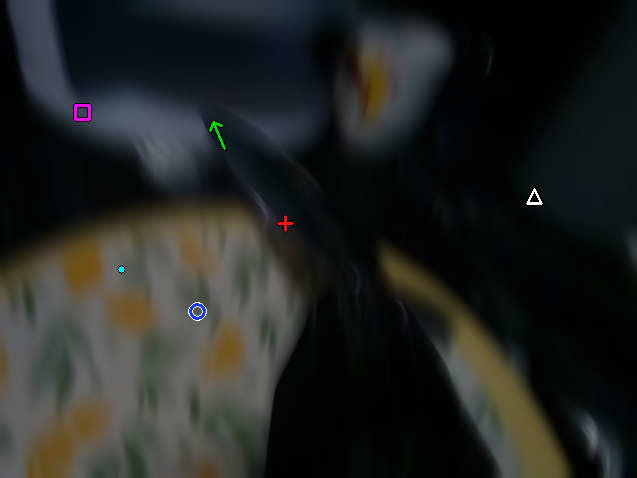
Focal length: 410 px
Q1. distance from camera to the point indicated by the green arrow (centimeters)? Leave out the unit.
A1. 14.0

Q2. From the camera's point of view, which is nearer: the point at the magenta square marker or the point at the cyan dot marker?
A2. point at the cyan dot marker

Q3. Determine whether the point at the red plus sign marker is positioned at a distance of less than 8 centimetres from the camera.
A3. nope

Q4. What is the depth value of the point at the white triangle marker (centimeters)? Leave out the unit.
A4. 31.7

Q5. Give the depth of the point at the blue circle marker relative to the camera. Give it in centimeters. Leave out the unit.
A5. 15.6

